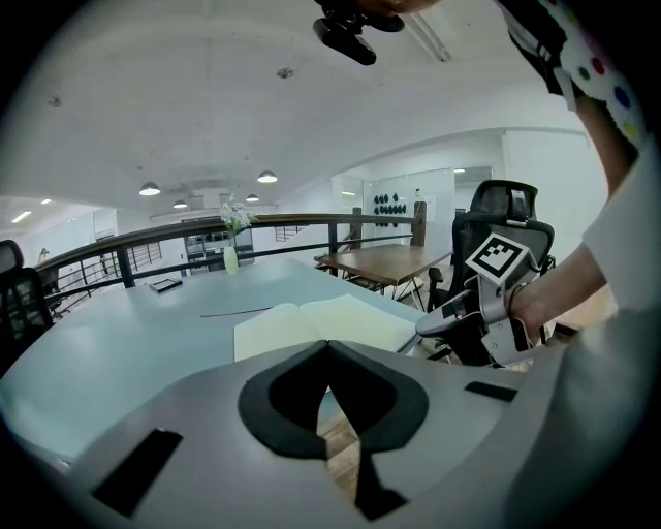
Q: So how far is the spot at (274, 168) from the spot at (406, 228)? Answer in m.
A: 4.34 m
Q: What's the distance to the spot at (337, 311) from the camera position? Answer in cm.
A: 33 cm
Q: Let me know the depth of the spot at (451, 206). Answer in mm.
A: 2924 mm
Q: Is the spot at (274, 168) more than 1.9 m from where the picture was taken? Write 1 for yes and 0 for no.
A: 1
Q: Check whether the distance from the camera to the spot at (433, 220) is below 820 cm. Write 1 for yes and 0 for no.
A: 1
